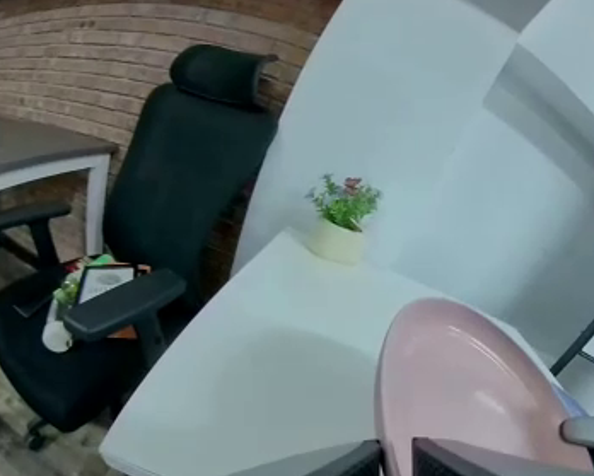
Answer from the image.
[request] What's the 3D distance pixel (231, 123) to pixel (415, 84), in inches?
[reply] About 18.1 inches.
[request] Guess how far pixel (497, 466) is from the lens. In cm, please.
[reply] About 4.4 centimeters.
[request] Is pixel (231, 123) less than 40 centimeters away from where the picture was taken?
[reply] Nope.
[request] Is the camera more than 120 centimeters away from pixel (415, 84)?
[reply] Nope.
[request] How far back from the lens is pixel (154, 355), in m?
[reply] About 0.534 meters.
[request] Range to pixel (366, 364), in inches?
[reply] About 11.4 inches.
